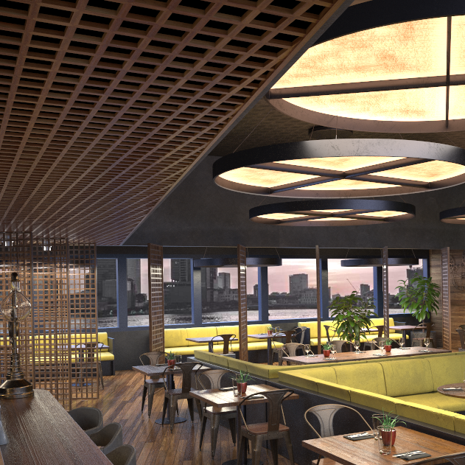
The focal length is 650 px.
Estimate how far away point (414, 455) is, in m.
4.311
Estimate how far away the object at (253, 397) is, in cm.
668.9
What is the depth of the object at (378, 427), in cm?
478.2
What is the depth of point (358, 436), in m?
4.886
